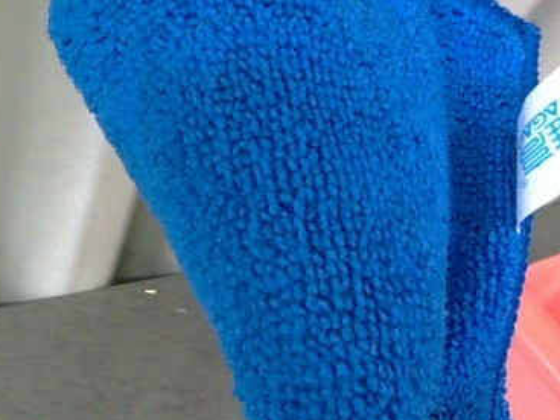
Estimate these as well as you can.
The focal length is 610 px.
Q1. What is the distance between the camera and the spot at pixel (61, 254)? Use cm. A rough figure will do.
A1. The spot at pixel (61, 254) sits about 45 centimeters away.

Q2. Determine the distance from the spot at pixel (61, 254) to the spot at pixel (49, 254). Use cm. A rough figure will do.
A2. Straight line: 1 centimeter.

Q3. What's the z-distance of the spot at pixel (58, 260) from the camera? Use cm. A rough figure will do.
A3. I'd say 45 centimeters.

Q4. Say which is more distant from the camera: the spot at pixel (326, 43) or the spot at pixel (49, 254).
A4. The spot at pixel (49, 254), by depth.

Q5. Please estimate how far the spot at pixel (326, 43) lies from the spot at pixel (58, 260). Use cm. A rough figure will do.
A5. Just about 41 centimeters.

